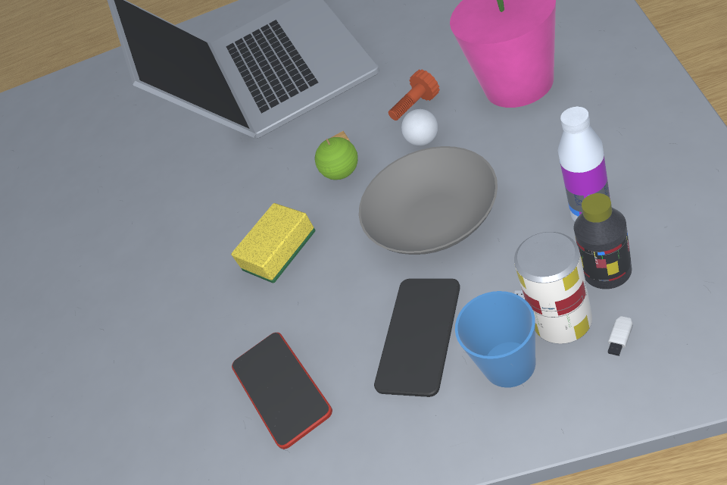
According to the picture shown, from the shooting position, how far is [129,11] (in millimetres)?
1372

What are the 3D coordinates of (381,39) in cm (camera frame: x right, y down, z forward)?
(3.1, -35.9, 135.5)

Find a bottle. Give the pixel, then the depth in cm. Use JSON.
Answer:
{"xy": [603, 242], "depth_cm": 81.6}

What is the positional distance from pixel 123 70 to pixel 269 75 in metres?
0.40

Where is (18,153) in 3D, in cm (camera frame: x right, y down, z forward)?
(-68.3, -17.6, 151.8)

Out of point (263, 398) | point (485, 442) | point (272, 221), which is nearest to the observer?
point (485, 442)

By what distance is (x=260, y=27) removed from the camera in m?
1.50

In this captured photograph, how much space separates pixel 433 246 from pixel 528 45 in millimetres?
302

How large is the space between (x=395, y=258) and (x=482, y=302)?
0.20 meters

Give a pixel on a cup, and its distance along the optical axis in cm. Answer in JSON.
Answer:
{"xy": [499, 335], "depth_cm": 86.1}

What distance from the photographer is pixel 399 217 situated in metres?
1.05

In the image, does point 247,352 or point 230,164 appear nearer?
point 247,352

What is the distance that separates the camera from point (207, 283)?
3.604ft

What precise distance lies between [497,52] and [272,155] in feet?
1.33

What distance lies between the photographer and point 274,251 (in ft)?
3.41

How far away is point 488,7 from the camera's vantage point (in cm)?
107.4

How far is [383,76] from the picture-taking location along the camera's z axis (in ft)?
4.20

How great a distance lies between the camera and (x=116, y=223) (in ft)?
4.14
